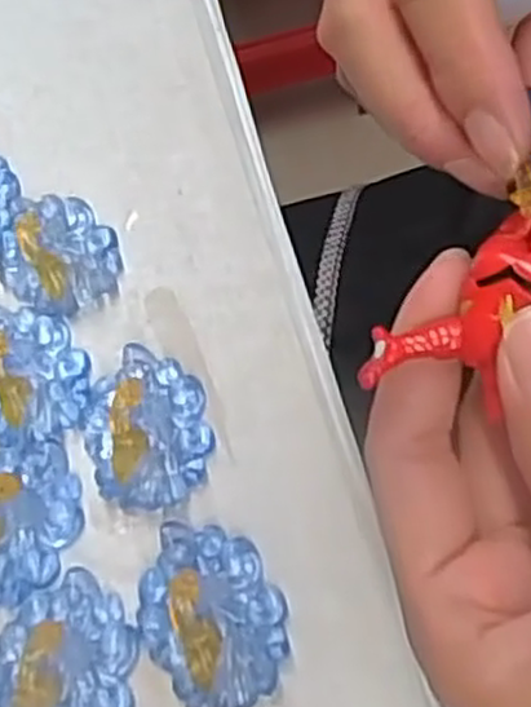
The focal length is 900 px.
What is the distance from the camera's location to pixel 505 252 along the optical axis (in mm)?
171

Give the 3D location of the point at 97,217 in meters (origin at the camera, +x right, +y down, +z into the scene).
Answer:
(-0.047, -0.038, 0.247)

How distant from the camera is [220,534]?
223mm

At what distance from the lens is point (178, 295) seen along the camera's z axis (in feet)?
0.790

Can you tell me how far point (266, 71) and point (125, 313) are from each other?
74.1cm

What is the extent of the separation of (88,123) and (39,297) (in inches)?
2.28

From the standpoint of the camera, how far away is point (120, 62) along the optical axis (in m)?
0.265

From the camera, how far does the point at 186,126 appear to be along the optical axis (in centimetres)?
25.8

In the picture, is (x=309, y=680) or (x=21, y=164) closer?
(x=309, y=680)

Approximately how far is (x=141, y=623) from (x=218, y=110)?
0.138 m

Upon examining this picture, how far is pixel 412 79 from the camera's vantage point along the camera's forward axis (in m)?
0.171

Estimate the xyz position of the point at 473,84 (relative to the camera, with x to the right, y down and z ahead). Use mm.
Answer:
(37, -48, 159)

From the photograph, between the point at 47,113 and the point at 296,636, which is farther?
the point at 47,113

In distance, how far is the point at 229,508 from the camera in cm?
22.5

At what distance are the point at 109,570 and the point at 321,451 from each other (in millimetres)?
57

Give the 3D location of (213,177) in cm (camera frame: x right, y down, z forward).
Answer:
(-1.5, -5.0, 25.2)

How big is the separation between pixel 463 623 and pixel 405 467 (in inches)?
1.08

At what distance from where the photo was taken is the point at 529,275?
0.550 ft

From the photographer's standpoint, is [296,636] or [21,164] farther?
[21,164]

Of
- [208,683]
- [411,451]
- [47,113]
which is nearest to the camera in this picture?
[411,451]

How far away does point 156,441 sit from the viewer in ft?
0.741

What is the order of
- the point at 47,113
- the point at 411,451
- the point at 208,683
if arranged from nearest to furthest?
1. the point at 411,451
2. the point at 208,683
3. the point at 47,113

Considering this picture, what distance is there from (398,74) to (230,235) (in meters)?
0.085
